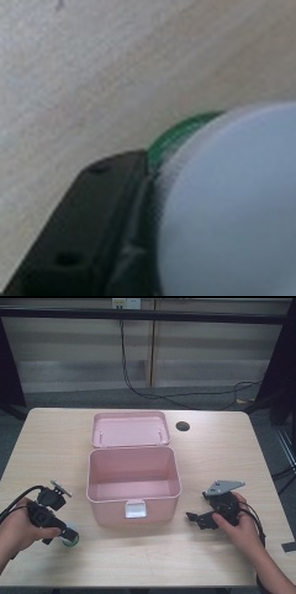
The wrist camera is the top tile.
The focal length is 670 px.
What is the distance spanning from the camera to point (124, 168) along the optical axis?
0.097m

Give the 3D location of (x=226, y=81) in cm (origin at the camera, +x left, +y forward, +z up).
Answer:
(-1.7, 14.3, 1.4)

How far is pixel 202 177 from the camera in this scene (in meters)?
0.084

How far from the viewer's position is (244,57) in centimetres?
14.3

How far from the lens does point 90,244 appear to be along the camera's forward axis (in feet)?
0.251

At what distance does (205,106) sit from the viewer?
0.468ft

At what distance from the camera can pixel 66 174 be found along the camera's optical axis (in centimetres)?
14.0

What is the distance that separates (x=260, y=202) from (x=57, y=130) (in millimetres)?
66

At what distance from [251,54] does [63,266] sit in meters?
0.085

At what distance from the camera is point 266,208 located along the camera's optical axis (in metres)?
0.083

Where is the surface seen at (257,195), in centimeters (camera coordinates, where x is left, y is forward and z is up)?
(-1.4, 8.3, -0.6)

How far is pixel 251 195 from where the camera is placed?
83 millimetres

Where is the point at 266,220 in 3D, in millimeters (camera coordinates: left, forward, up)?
(-15, 82, -9)

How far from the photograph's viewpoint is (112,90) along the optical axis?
0.460 feet

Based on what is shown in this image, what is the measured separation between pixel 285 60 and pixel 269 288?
7.5 centimetres
